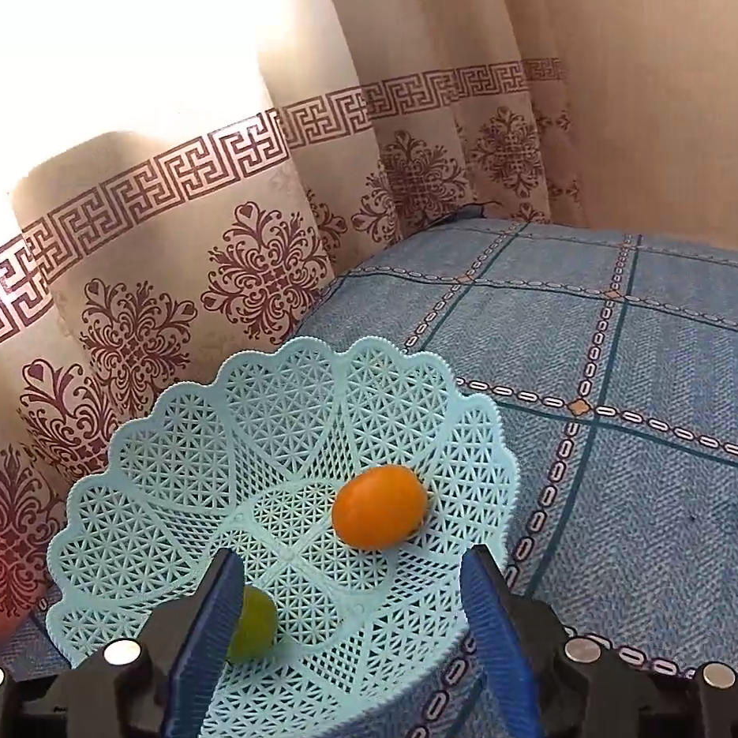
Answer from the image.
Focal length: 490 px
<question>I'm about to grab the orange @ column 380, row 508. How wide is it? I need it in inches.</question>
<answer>Something like 1.6 inches.</answer>
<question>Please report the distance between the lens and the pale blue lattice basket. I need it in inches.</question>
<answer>10.9 inches, roughly.</answer>
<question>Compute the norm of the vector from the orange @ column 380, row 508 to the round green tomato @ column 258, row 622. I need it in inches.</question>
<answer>Close to 2.7 inches.</answer>
